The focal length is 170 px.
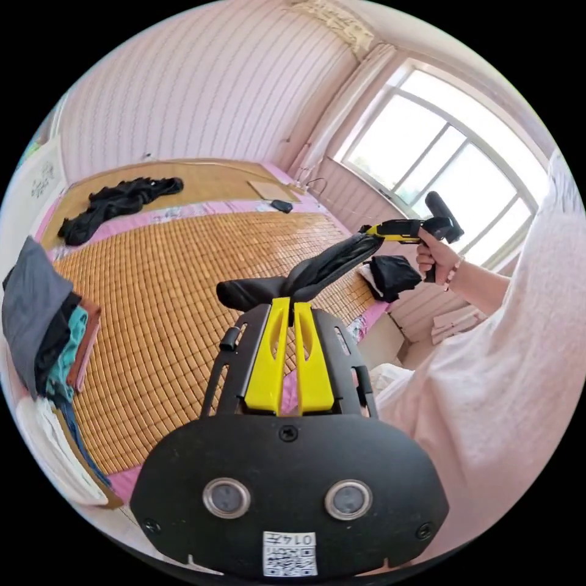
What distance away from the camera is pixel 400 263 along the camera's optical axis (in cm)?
103.5

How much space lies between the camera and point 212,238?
2.498 feet

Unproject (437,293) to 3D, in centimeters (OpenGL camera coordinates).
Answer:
(164.4, 6.1, -156.7)

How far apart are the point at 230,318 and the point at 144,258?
475 mm

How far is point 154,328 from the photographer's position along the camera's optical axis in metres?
0.455

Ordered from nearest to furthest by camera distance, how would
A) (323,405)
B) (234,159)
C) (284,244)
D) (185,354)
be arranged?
(323,405) → (185,354) → (284,244) → (234,159)

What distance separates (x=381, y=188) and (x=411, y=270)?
52.32 inches

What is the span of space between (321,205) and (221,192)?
976 millimetres

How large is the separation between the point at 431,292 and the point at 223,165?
2604 millimetres

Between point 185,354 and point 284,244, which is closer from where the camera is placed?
point 185,354

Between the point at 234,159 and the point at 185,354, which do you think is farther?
the point at 234,159

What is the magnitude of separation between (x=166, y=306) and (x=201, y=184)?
3.327ft

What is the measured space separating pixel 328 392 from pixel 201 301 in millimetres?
635

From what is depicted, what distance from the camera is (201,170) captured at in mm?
1093

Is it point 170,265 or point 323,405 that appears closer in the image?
point 323,405

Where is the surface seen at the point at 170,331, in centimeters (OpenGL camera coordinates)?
(-41.6, -11.0, -47.6)

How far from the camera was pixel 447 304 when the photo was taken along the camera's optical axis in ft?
4.987

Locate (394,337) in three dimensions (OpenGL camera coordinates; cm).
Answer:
(122.5, -48.2, -187.3)

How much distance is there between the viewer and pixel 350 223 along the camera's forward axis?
1.984 m

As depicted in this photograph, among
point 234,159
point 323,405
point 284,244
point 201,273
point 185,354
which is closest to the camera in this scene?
point 323,405

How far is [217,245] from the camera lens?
2.478 feet

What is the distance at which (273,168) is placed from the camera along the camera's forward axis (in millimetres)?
1666

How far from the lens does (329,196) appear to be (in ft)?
6.644
